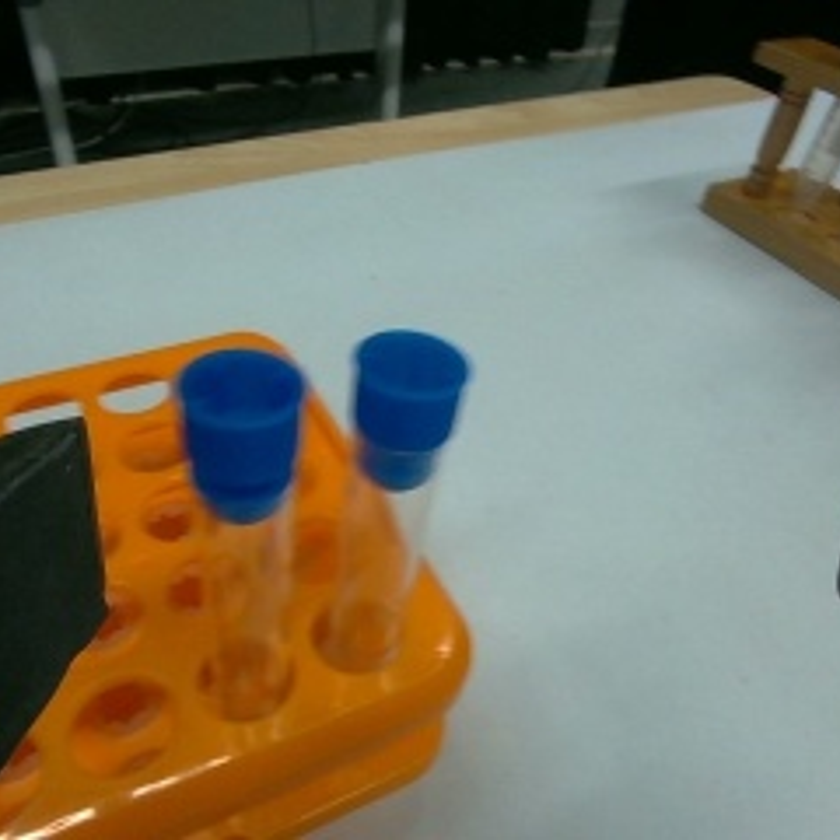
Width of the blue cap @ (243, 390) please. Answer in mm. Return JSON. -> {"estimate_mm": 14}
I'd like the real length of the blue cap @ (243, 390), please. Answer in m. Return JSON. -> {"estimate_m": 0.023}
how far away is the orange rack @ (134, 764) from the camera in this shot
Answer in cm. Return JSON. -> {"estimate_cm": 12.8}
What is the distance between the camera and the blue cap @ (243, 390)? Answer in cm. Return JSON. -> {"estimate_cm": 9.8}
